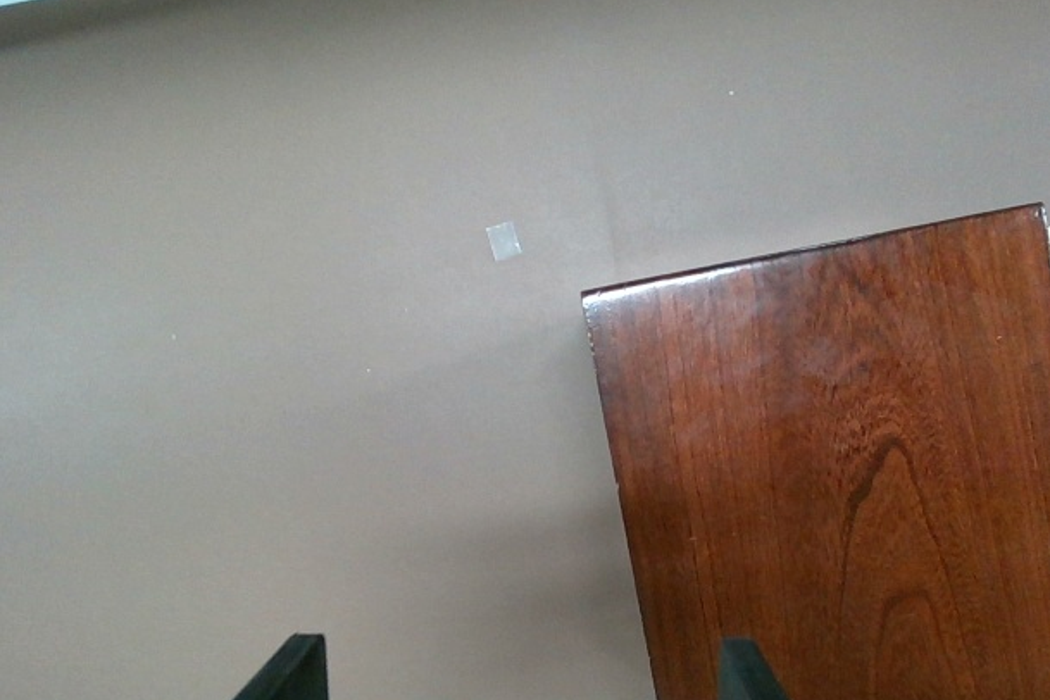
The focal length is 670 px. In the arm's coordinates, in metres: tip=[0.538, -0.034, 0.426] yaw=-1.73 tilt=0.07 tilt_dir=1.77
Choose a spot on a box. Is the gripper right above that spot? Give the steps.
Box: at (843, 507)
Where the gripper would land: (580, 426)
Gap right in the image ~ 0.157 m
Gap up in the image ~ -0.017 m
Image right, in the arm's axes = (cos(yaw), sin(yaw)) = (cos(-1.73), sin(-1.73)) = (-0.159, -0.987)
Image up, in the arm's axes = (-sin(yaw), cos(yaw)) = (0.987, -0.159)
Move = gap right * image right + gap up * image up = 0.157 * (-0.159, -0.987) + (-0.017) * (0.987, -0.159) = (-0.042, -0.152) m
Target = tip + move = (0.538, -0.034) + (-0.042, -0.152) = (0.496, -0.186) m
Distance to move = sqrt((-0.042)**2 + (-0.152)**2) = 0.158 m
Lined up (within 0.02 m)? 0.158 >= 0.02, so no
